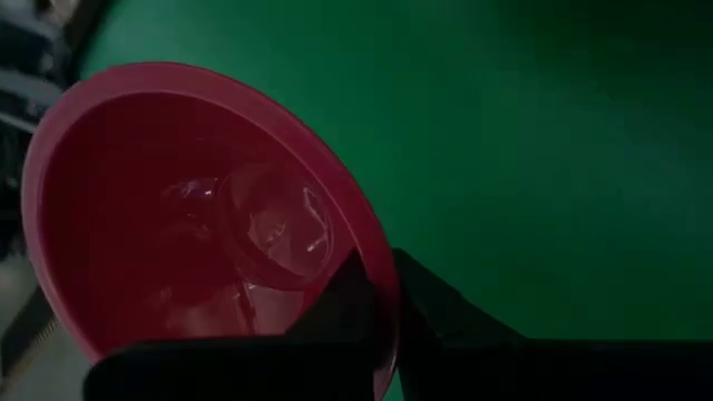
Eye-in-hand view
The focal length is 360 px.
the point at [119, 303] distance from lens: 0.138 metres.
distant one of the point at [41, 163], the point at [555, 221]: The point at [555, 221].
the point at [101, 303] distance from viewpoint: 0.136 metres.
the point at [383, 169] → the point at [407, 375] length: 0.151 metres.
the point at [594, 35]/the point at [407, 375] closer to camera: The point at [407, 375].
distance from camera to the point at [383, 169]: 0.221 metres.
